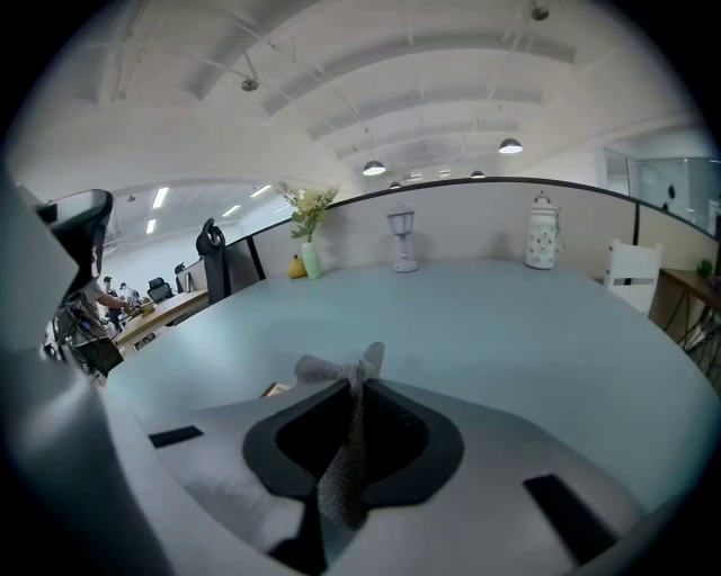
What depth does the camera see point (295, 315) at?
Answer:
345mm.
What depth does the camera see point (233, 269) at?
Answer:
937mm.
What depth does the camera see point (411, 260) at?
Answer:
474mm.
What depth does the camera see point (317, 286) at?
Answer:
501mm.
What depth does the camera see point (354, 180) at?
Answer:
5286mm.
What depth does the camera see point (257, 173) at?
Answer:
2348mm.
